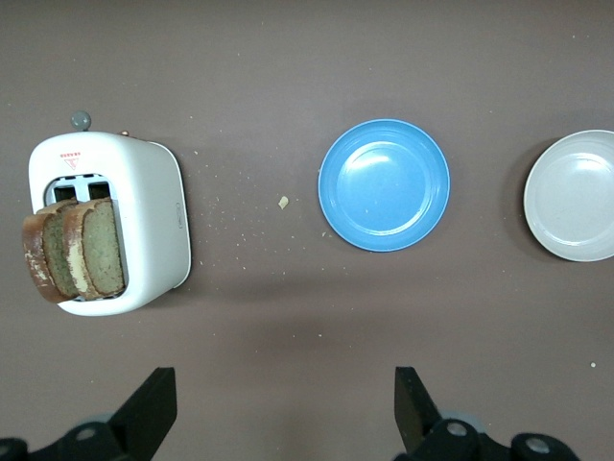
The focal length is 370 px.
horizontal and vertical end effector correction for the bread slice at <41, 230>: 26 cm left / 5 cm up.
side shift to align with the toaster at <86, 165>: 25 cm left.
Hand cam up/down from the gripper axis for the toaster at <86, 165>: Up.
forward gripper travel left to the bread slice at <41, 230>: 22 cm.
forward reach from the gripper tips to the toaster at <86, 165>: 28 cm.
